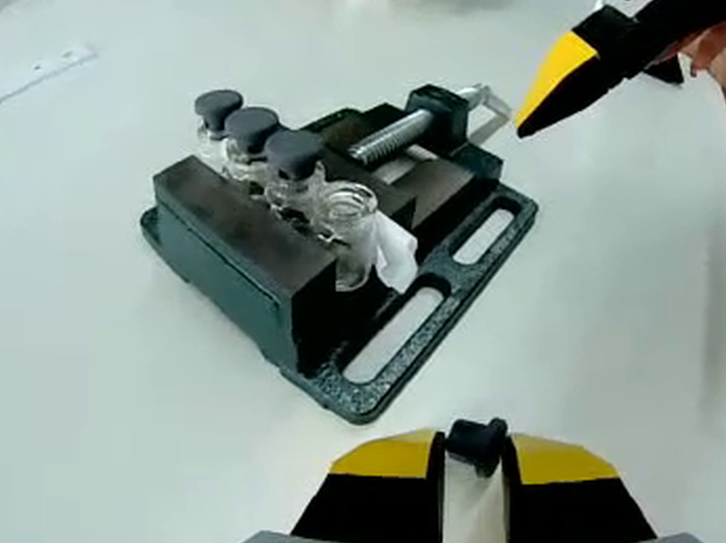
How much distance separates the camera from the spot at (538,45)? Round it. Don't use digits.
Forty-seven centimetres
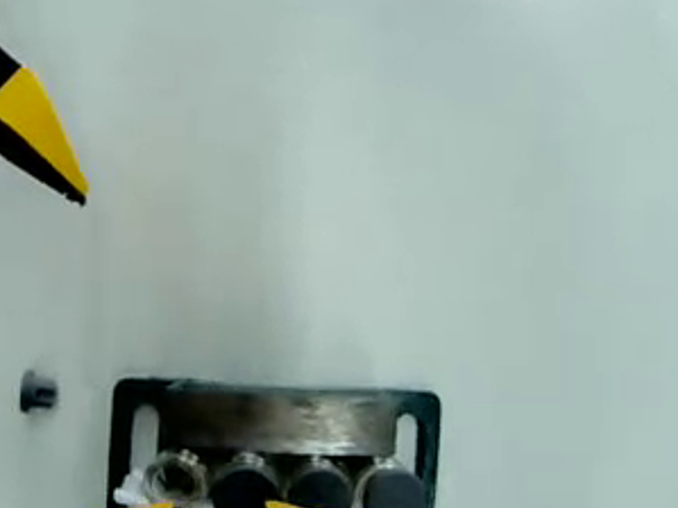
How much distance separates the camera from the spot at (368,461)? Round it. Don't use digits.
Fifteen centimetres
